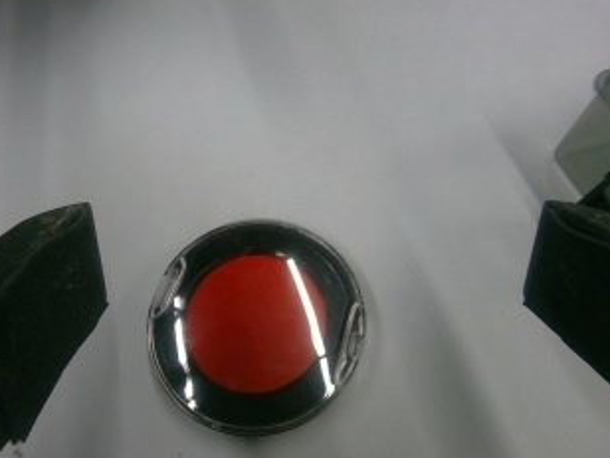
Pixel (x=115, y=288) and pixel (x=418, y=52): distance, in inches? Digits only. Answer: 6.0
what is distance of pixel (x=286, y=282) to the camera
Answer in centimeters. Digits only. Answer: 12.5
